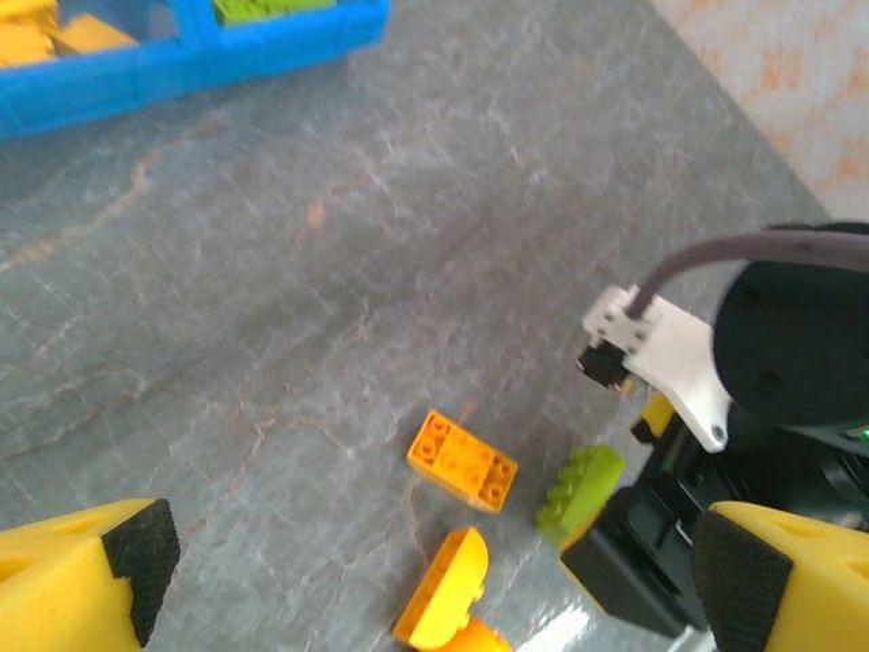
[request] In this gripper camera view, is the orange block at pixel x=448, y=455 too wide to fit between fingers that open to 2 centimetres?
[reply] yes
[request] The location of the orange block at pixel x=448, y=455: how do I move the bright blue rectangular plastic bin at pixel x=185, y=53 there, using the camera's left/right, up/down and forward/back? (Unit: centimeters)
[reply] right: 15.9 centimetres, down: 24.0 centimetres, back: 1.1 centimetres
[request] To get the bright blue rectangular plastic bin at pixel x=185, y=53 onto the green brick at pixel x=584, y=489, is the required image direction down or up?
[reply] down
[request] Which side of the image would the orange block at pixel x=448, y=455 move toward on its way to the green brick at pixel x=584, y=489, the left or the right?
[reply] right
